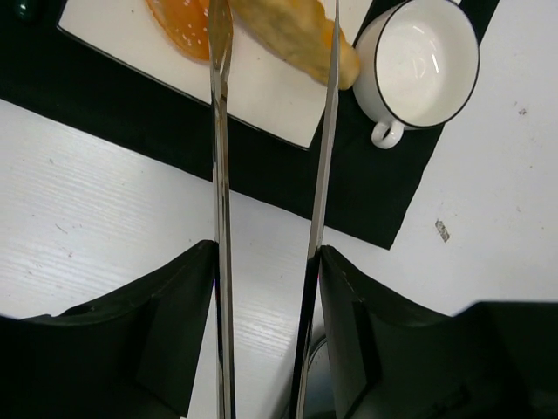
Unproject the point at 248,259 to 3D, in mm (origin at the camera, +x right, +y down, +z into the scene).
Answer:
(-30, 46, 337)

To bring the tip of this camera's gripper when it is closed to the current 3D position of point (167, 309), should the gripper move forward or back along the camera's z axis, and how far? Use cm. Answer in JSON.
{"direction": "back", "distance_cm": 5.8}

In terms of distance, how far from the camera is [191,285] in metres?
0.113

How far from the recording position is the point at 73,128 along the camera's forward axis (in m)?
0.271

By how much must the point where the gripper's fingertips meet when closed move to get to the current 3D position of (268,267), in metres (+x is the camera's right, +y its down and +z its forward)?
(-0.004, 0.038, 0.195)

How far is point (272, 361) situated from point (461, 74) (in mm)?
340

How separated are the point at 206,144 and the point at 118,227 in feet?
0.346

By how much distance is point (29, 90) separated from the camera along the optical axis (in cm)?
25.2

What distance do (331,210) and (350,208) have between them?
21 mm

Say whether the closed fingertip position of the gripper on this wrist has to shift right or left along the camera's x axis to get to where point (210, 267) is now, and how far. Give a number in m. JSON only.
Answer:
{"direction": "left", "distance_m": 0.023}

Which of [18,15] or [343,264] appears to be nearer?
[343,264]

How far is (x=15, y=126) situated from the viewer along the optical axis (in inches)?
10.26

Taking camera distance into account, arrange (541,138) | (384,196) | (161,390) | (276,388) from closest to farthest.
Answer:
(161,390), (384,196), (276,388), (541,138)

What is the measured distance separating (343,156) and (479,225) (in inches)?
8.23

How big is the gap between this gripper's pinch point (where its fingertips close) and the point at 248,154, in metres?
0.170

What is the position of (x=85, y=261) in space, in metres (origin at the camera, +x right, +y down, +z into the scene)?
(-0.168, 0.042, 0.295)

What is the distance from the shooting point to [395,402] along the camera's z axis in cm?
6.0

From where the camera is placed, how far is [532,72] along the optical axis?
0.383 m

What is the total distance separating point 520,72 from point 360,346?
438 millimetres

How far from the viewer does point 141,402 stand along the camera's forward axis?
78 millimetres

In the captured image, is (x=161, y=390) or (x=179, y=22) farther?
(x=179, y=22)

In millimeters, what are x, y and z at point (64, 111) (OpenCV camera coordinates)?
(-166, -78, 261)

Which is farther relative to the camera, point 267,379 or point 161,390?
point 267,379

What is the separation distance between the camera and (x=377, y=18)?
29.4 cm

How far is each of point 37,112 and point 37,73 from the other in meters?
0.028

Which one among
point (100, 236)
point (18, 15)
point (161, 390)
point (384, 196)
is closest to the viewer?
point (161, 390)

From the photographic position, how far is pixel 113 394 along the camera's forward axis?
66 millimetres
